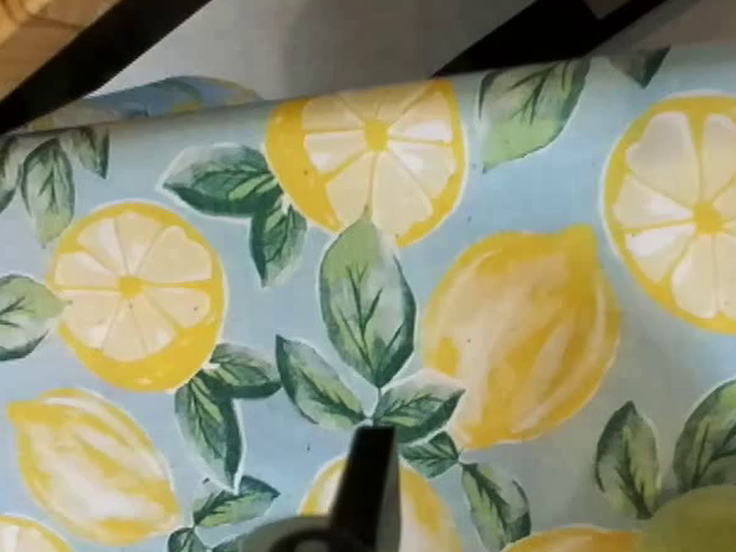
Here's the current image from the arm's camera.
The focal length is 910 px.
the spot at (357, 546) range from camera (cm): 11.4
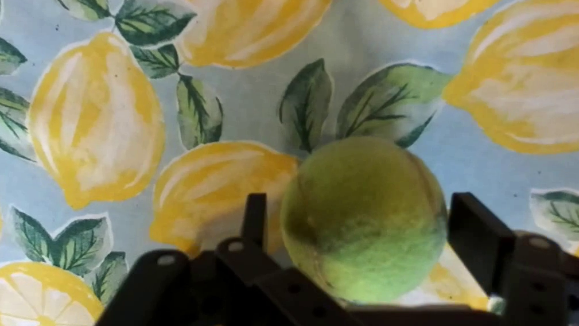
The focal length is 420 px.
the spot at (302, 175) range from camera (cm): 15.4
